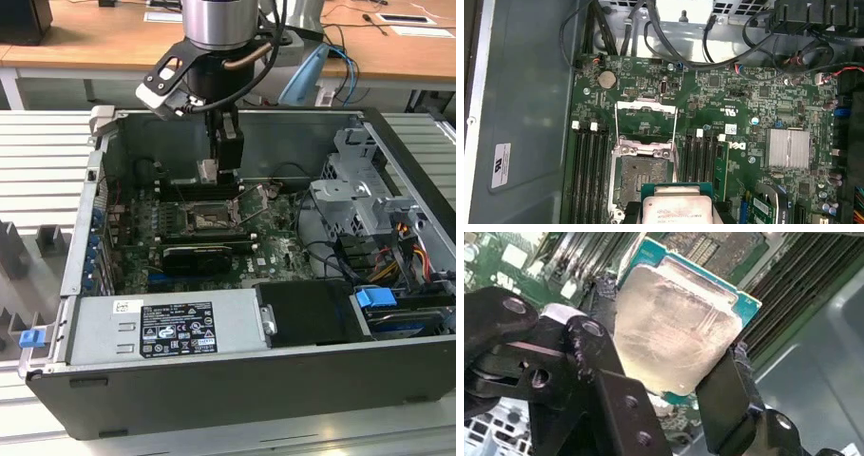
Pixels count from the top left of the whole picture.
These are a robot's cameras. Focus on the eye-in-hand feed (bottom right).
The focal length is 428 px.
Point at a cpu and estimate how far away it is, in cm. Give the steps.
Pixel: (672, 335)
Opposite edges: (618, 294), (722, 356)
Apparent size = sqrt((722 - 618)^2 + (356 - 294)^2) = 121 px
True size: about 4.2 cm
Distance = focal length * true size / apparent size = 428 * 4.2 / 121 = 14.9 cm
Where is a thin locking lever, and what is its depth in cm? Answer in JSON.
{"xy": [844, 232], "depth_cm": 25.3}
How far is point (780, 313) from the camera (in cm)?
28.5
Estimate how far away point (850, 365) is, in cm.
24.1
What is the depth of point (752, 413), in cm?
12.5
